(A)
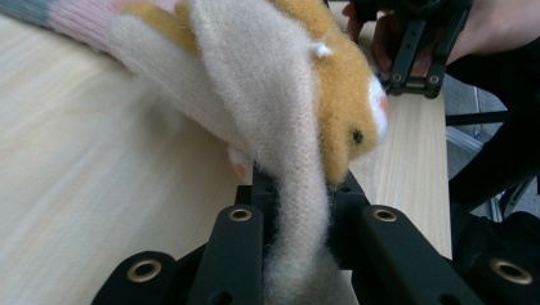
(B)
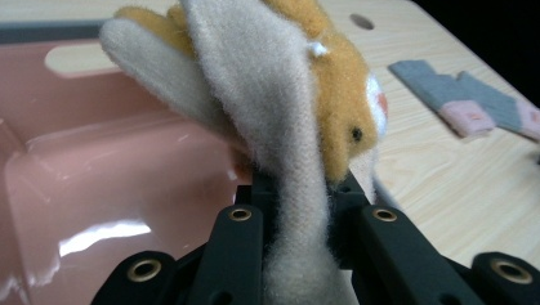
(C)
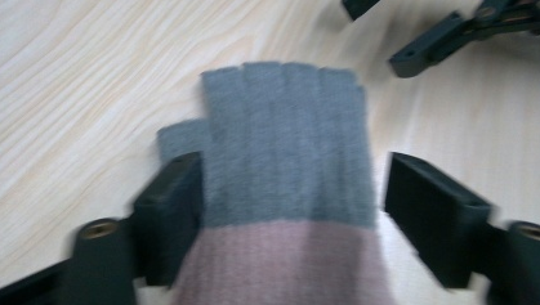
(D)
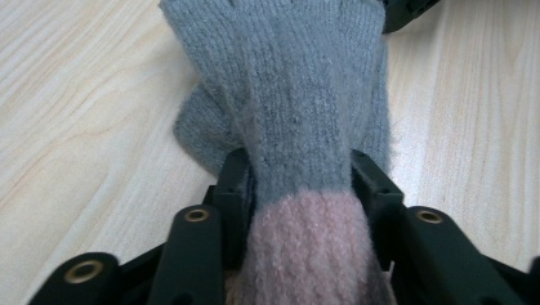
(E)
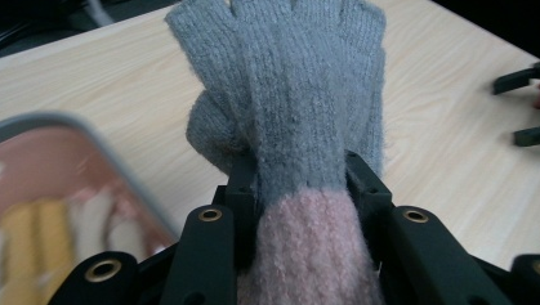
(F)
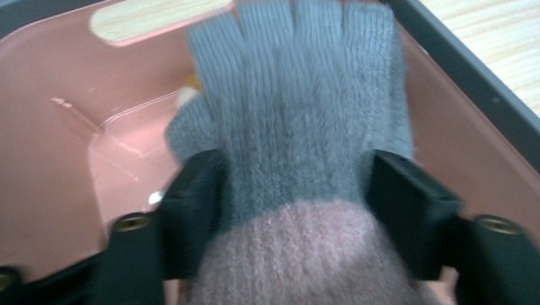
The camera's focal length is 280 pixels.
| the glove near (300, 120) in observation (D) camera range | 8 cm |
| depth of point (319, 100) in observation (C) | 17 cm |
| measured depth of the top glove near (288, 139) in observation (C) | 15 cm |
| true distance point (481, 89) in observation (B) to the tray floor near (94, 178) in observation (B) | 58 cm |
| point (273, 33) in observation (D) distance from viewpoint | 9 cm |
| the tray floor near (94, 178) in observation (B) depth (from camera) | 21 cm |
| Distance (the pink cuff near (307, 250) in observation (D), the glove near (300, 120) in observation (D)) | 4 cm |
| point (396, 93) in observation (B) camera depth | 40 cm |
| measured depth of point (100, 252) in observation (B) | 18 cm |
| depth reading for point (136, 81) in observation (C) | 17 cm |
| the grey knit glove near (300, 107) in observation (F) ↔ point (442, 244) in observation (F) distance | 6 cm |
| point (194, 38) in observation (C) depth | 20 cm |
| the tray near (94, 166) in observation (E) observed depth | 21 cm |
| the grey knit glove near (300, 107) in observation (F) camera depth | 10 cm |
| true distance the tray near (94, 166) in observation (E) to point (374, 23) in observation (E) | 21 cm |
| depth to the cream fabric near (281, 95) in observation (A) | 9 cm |
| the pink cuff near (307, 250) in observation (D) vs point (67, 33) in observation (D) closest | The pink cuff near (307, 250) in observation (D) |
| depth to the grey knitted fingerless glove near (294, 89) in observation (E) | 9 cm |
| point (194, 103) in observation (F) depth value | 11 cm |
